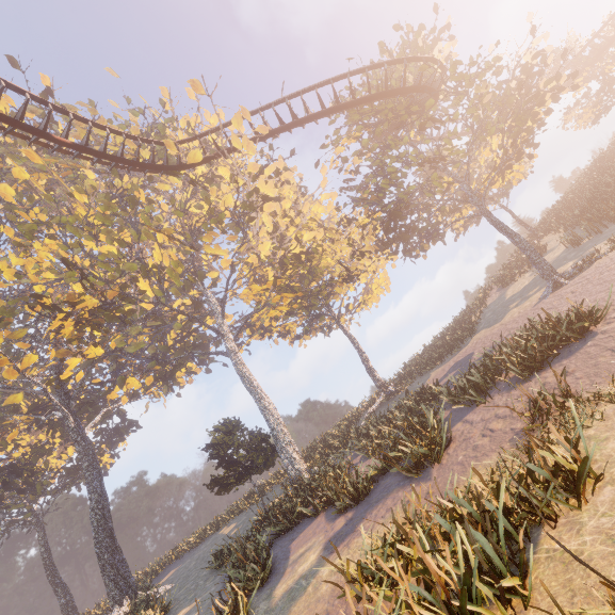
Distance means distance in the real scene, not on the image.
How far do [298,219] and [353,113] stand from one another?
10.2 meters

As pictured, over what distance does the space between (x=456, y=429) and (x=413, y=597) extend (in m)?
6.61

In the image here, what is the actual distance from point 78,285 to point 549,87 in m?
31.8

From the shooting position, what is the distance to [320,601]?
775 centimetres

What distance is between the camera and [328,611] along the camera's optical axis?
7189 millimetres

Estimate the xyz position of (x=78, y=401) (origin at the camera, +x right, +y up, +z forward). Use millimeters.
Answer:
(-25773, -10562, 39560)

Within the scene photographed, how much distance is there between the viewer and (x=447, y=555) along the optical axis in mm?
4760

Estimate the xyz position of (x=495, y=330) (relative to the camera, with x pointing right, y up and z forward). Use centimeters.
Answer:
(1210, -150, 2150)

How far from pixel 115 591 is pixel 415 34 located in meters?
40.5

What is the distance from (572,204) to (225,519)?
42856 mm

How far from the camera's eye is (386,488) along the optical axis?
35.9 feet

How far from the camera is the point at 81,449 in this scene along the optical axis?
2515 cm

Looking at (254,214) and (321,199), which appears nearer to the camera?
(254,214)

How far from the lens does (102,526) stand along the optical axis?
75.2 ft

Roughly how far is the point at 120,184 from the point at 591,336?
29.3 metres

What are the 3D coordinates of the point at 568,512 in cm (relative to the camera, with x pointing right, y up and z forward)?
(394, -308, 501)

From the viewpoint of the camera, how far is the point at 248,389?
2477cm

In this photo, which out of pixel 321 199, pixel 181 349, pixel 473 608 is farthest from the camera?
pixel 181 349

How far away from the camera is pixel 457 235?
127 ft

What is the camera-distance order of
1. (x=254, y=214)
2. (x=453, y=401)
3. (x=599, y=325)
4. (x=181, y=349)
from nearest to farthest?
(x=599, y=325) → (x=453, y=401) → (x=254, y=214) → (x=181, y=349)

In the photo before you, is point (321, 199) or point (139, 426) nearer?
point (321, 199)

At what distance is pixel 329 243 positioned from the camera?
31910 millimetres

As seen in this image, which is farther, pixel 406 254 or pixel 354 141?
pixel 406 254
